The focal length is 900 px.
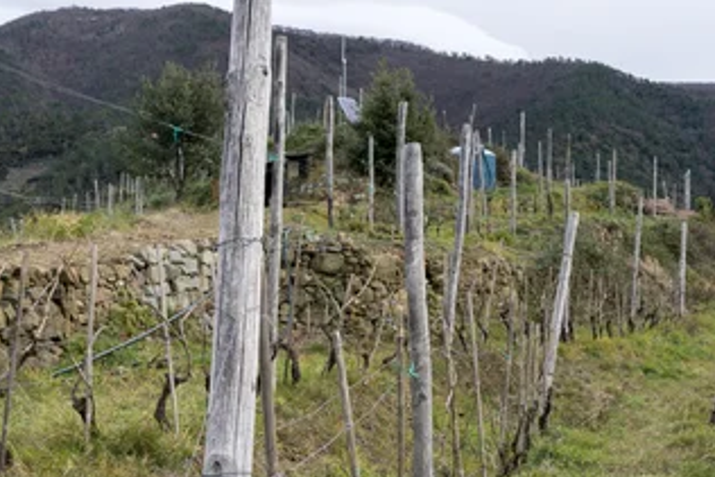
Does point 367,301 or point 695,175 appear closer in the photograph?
point 367,301

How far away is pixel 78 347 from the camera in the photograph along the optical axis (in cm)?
975

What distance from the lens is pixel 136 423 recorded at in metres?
6.64

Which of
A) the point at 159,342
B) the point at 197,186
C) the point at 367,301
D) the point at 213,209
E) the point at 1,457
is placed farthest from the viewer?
the point at 197,186

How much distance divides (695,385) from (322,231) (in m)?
6.05

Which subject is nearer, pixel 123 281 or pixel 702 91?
pixel 123 281

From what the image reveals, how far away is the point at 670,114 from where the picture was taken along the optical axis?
61.5 metres

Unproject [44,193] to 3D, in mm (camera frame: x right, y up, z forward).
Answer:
(-13952, 1987, 40338)

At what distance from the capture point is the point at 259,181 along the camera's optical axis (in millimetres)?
2717

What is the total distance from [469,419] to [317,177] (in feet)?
38.0

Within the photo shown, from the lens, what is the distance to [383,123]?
20.7m

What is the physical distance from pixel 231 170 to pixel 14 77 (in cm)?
6888

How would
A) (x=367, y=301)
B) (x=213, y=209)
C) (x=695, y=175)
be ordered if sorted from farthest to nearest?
(x=695, y=175) > (x=213, y=209) > (x=367, y=301)

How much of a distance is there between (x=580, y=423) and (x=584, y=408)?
64cm

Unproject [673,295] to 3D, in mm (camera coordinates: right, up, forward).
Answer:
(7341, -1323, 20826)

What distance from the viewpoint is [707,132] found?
59137 mm

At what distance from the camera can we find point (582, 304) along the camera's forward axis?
17034mm

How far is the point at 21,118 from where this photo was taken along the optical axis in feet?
175

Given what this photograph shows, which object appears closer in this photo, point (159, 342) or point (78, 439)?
point (78, 439)

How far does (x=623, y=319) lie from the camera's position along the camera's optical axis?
17.5 m

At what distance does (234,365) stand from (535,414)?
7.15 meters

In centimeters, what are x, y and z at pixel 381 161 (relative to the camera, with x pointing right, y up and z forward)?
(54, 175, 2070)

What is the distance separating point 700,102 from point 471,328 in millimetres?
63907
